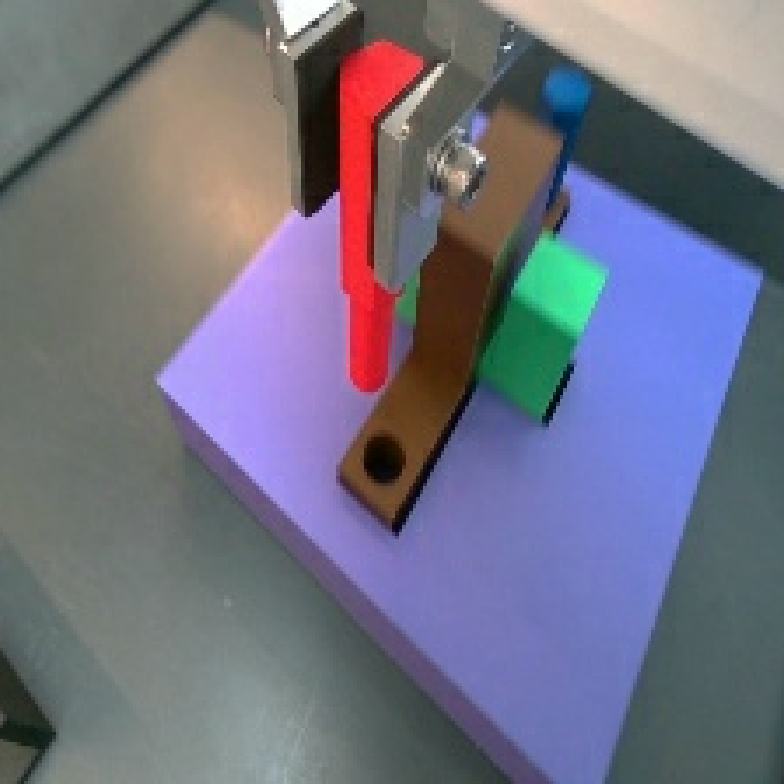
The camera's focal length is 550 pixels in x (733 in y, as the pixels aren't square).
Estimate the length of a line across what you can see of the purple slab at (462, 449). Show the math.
Real size ≈ 24.3 cm
Opposite edges: (177, 361), (685, 518)
Size in pixels = sqrt((685 - 177)^2 + (518 - 361)^2) = 532 px
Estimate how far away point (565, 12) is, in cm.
6.6
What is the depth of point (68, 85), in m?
0.439
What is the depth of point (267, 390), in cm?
27.1
